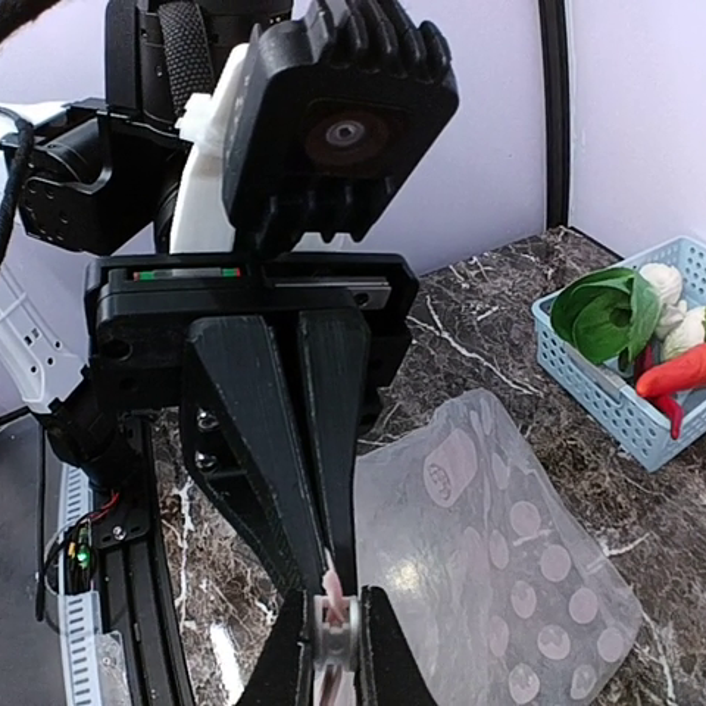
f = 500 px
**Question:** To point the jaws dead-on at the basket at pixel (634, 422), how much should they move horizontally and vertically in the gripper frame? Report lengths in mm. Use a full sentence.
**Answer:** The sideways and vertical offset from the gripper's axis to the basket at pixel (634, 422) is 272mm to the right and 142mm down.

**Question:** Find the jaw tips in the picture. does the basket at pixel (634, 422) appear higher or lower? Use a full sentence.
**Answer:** In the picture, the basket at pixel (634, 422) appears higher than the jaw tips.

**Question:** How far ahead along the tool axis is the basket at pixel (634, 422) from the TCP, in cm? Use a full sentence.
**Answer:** The approach-axis offset between the TCP and the basket at pixel (634, 422) is 27.4cm.

